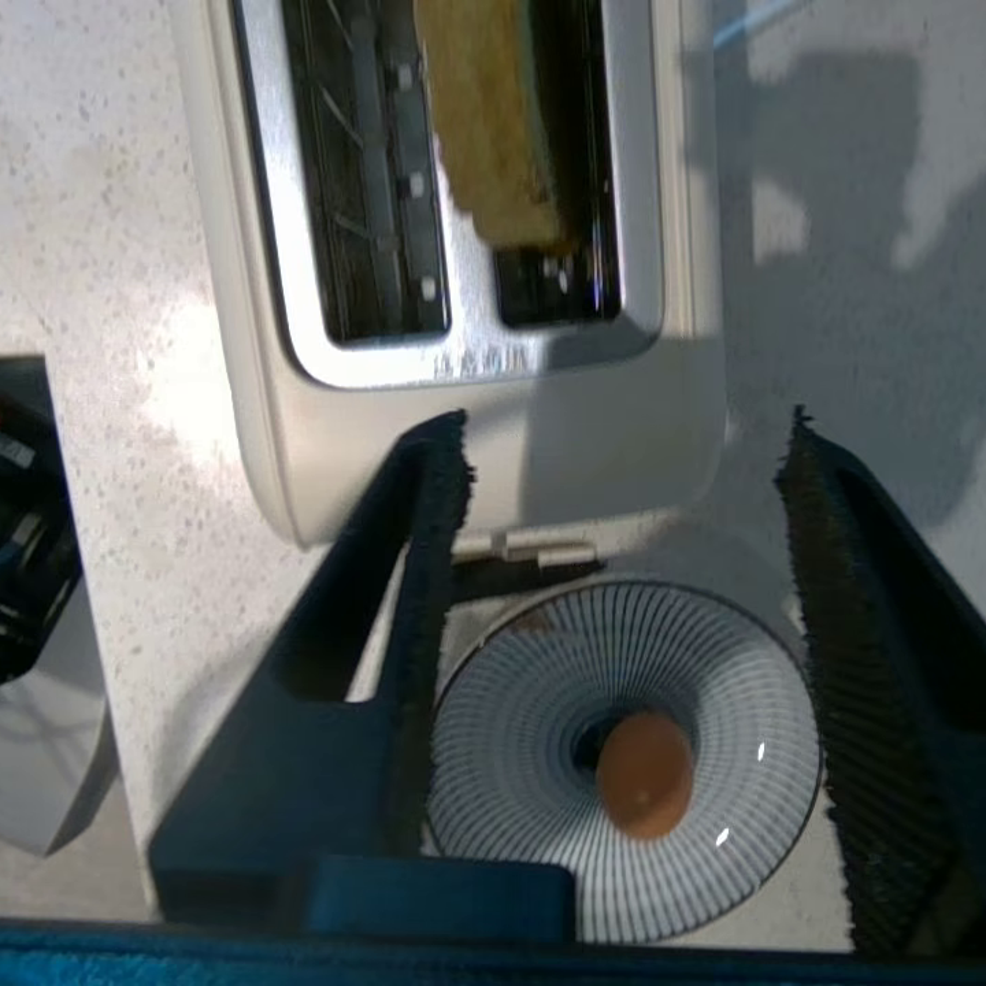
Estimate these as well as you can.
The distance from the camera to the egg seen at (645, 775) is 0.366 metres.
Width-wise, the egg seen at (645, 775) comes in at 0.040 metres.
